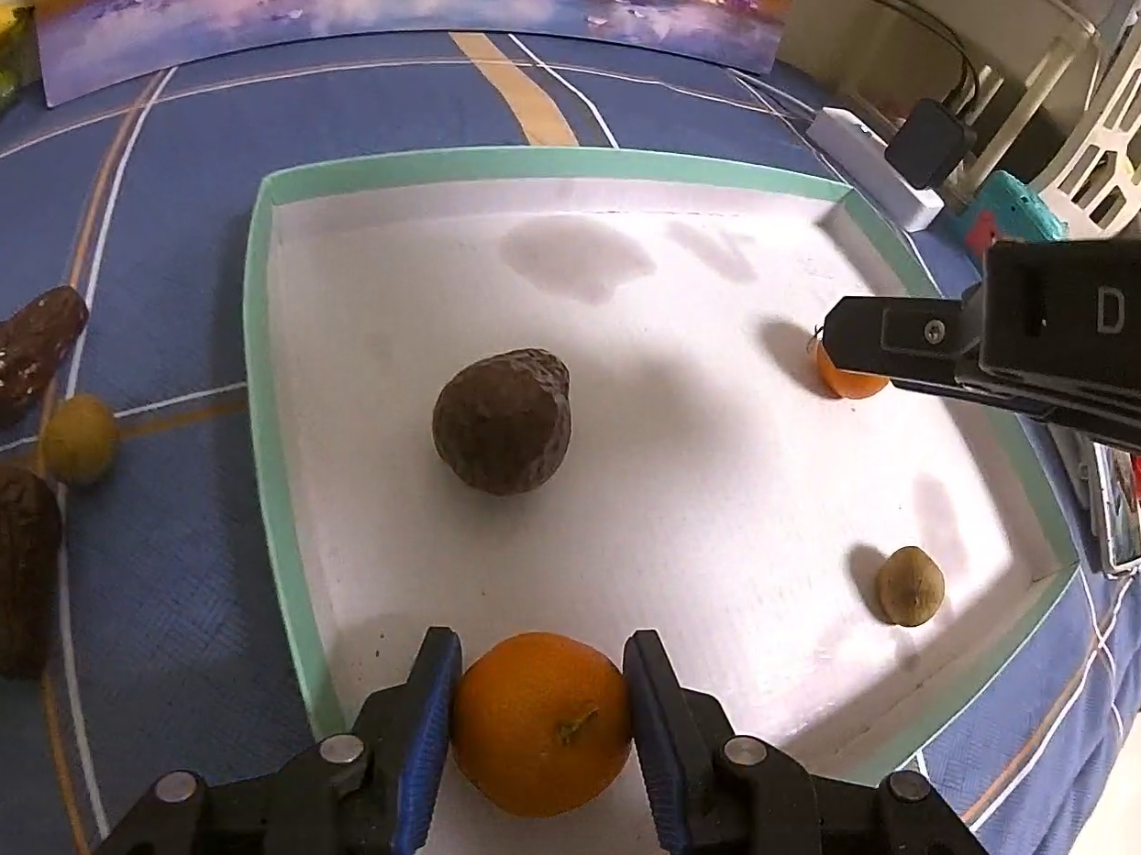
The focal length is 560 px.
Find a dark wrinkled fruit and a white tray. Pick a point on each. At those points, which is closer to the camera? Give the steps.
Dark wrinkled fruit: pixel (503, 418), depth ≈ 12.8 cm
White tray: pixel (721, 505), depth ≈ 16.4 cm
Depths: 12.8 < 16.4
Answer: dark wrinkled fruit
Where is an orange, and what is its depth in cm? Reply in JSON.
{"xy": [537, 724], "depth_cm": 9.6}
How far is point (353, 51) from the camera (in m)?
0.252
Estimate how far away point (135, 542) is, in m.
0.124
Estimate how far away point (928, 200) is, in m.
0.292
